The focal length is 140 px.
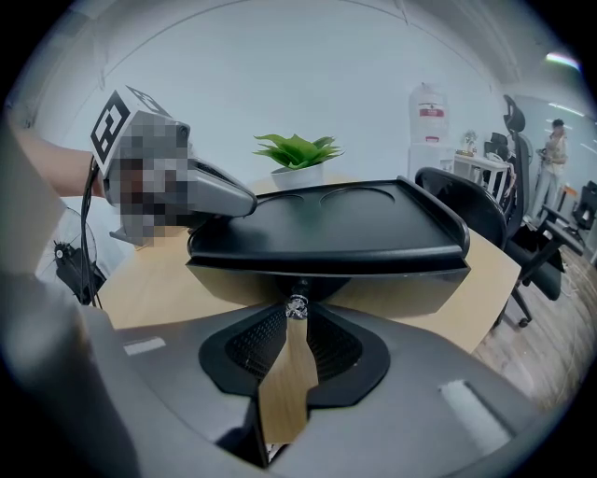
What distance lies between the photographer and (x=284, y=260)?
112 mm

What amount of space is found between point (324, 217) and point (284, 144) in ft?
0.533

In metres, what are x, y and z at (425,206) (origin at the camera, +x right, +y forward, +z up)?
(0.118, 0.104, 0.027)

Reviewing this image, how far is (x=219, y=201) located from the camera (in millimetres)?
109

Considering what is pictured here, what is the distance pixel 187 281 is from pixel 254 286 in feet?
0.519

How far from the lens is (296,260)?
0.359 feet

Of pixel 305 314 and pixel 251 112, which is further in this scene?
pixel 251 112

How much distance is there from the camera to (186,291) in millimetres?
172

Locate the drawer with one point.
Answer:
[383,288]

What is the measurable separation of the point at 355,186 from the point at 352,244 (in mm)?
120

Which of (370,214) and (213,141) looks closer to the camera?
(370,214)

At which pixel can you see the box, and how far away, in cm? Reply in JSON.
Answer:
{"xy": [326, 224], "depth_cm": 11.9}

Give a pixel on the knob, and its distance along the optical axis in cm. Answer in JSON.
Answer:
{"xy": [296, 305], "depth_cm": 9.9}

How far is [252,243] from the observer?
114mm

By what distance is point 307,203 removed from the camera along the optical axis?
16.4cm

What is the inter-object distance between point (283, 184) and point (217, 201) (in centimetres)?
15.1

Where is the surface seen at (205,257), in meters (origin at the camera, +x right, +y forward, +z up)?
(-0.097, 0.129, -0.023)

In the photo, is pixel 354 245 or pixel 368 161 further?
pixel 368 161

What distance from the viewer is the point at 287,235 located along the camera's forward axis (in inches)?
4.54

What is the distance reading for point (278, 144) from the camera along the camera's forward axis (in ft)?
0.694
